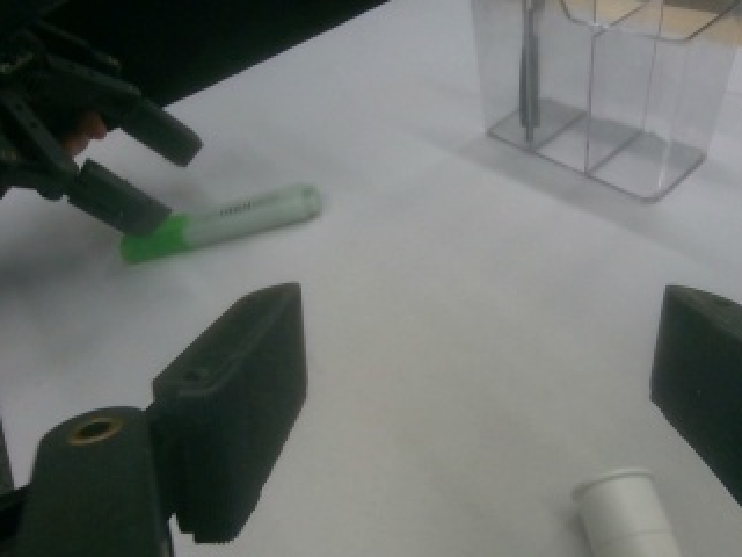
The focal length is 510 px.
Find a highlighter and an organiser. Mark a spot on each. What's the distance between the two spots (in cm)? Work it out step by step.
Highlighter: at (288, 205), depth ~ 30.0 cm
Organiser: at (606, 70), depth ~ 23.8 cm
Offset in the image plane ~ 17.7 cm
Depth offset = 30.0 - 23.8 = 6.2 cm
Distance = sqrt(offset in the image plane**2 + depth offset**2) = sqrt(17.7**2 + 6.2**2) = 18.8 cm
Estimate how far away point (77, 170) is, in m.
0.234
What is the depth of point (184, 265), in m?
0.296
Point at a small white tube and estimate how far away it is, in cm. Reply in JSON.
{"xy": [622, 516], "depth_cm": 14.8}
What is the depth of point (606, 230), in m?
0.262
